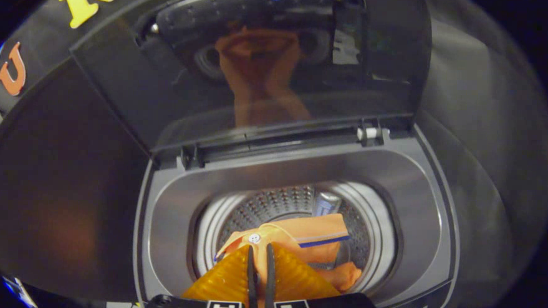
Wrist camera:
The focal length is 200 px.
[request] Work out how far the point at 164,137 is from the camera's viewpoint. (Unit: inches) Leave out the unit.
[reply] 10
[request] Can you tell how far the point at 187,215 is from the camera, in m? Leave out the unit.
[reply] 0.23
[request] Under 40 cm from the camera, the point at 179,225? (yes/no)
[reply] yes
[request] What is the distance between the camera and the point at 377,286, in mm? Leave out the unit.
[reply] 136
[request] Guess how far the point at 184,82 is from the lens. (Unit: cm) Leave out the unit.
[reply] 20
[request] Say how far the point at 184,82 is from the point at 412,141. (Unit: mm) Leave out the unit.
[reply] 280
